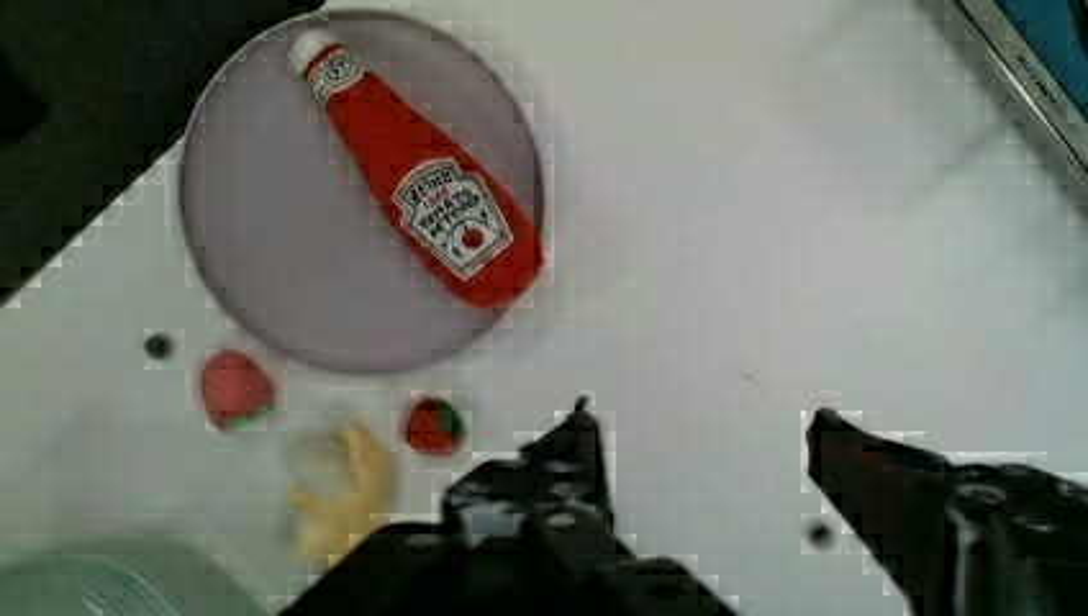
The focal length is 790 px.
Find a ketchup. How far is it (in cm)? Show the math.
Location: (429, 193)
Edge pixels: (378, 198), (443, 133)
Apparent size = sqrt((443 - 378)**2 + (198 - 133)**2) = 92 px
Physical size ~ 5.9 cm
Depth = focal length * physical size / apparent size = 790 * 5.9 / 92 = 50.7 cm
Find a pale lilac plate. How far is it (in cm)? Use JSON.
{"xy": [280, 257], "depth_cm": 55.5}
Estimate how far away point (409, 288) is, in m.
0.56
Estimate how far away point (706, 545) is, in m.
0.55
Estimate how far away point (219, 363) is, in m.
0.55
